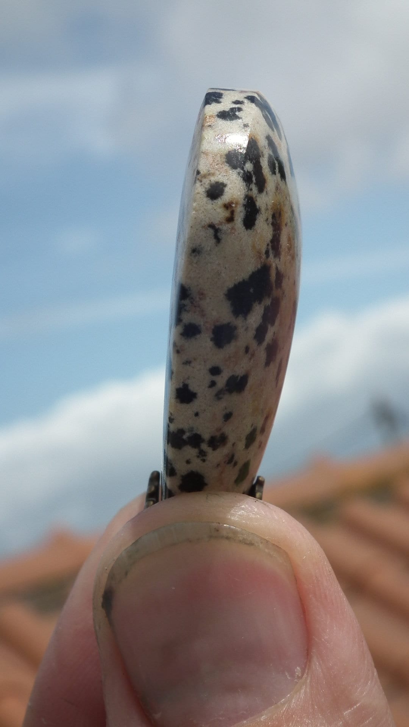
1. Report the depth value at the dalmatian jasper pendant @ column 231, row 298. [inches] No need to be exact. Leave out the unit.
3
